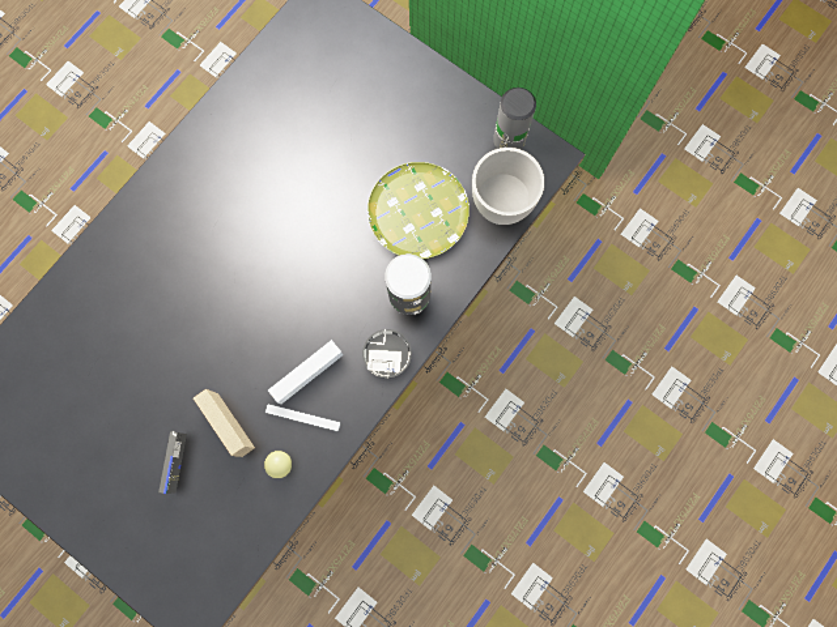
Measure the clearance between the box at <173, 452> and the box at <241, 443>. 5.0 centimeters.
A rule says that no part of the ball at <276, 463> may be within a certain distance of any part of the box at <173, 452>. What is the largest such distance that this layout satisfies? 13.0 centimeters.
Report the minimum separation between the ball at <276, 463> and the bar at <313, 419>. 5.2 centimeters.
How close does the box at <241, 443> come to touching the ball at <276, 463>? 2.7 centimeters.
